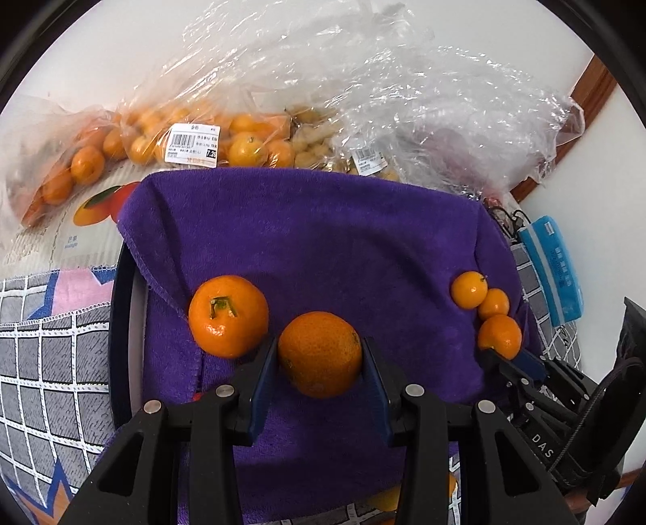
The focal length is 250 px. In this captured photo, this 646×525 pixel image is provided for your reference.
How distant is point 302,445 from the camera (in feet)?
0.388

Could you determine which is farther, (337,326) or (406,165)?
(406,165)

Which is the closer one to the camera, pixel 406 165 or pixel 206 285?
pixel 206 285

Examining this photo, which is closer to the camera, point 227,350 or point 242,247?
point 227,350

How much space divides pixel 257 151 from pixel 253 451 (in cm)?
20.9

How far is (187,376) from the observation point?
0.116m

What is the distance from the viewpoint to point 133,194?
4.79 inches

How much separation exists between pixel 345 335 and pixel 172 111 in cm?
22.8

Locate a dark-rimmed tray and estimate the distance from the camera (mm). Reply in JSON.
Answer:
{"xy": [121, 290], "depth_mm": 104}

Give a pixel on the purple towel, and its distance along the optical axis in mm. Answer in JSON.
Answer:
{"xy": [307, 242], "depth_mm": 179}

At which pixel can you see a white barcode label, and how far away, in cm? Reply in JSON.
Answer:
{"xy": [192, 145], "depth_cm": 16.4}

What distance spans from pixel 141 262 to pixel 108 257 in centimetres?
5.9

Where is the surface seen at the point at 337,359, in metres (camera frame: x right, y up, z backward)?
(0.008, -0.032, -0.098)

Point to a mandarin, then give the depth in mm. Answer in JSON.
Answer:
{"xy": [320, 354], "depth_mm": 98}

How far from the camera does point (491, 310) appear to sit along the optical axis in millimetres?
176

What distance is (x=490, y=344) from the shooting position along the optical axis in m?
0.157

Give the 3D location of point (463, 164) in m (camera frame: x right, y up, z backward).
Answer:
(0.151, 0.121, -0.206)

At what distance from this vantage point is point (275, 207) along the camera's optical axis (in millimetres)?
172

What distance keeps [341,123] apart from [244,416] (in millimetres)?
216

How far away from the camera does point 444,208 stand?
212mm

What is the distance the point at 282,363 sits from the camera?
106mm
